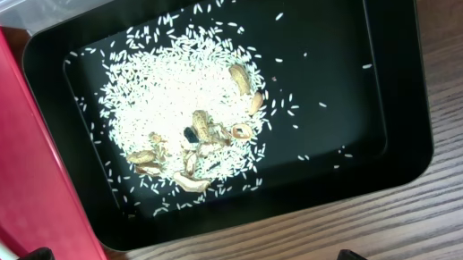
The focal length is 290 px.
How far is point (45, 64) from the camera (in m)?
0.232
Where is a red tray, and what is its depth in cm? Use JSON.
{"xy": [1, 166], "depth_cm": 28.3}
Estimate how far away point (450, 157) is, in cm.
24.0
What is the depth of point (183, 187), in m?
0.266
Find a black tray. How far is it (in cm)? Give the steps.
Pixel: (353, 31)
Edge pixels: (54, 139), (420, 56)
Size in pixels = √((420 - 54)² + (139 - 56)²) = 375 px
True size ≈ 27.1 cm
Depth = focal length · true size / size in pixels = 290 · 27.1 / 375 = 21.0 cm
